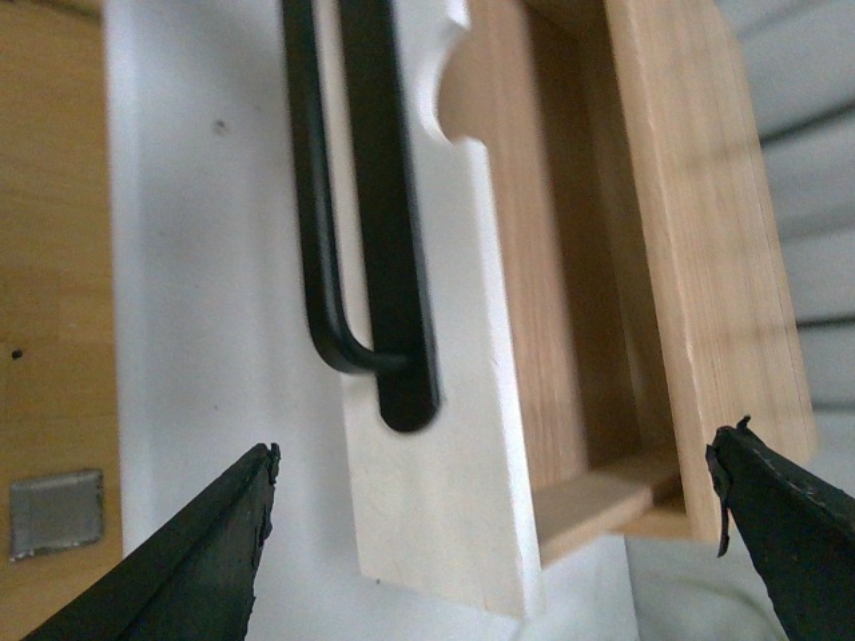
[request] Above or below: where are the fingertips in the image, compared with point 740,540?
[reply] The fingertips appear above point 740,540 in the image.
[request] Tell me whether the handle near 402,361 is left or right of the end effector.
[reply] I'd say left.
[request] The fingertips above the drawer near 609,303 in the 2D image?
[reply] No.
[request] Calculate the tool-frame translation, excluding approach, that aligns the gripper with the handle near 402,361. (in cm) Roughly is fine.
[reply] Shift 2 cm left and 2 cm down.
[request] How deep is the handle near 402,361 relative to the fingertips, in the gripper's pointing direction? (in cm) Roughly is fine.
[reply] 6 cm.
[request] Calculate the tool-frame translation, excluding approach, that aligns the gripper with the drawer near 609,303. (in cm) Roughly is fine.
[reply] It's 11 cm right and 10 cm down in the gripper's frame.
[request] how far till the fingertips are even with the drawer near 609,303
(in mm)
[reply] About 241 mm, forward only.
